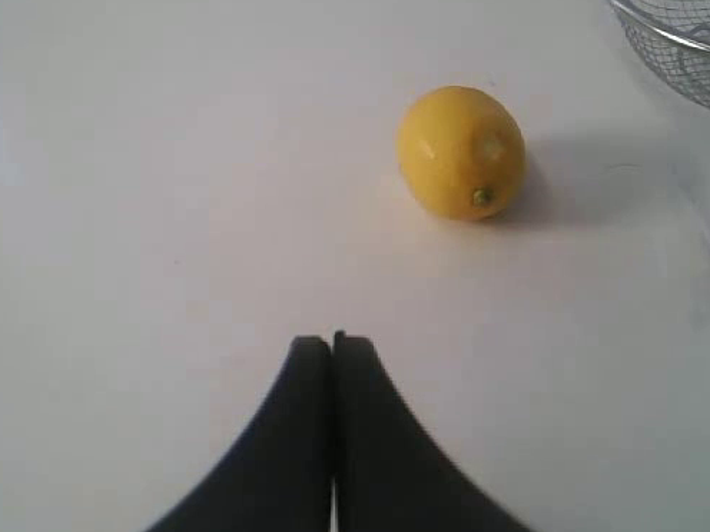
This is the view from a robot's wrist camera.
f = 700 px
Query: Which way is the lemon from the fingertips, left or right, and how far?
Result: 55 mm to the right
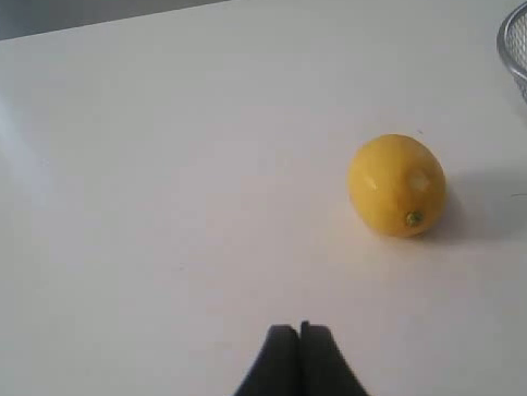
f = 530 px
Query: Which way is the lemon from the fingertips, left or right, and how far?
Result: 55 mm to the right
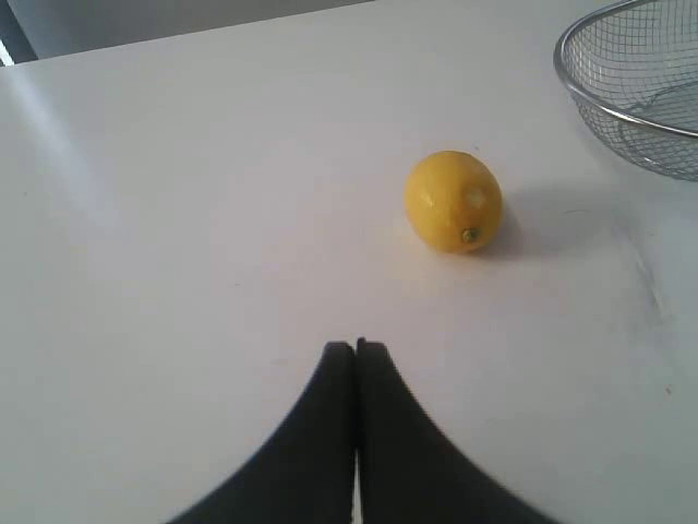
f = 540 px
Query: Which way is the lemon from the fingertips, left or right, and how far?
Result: 55 mm to the right
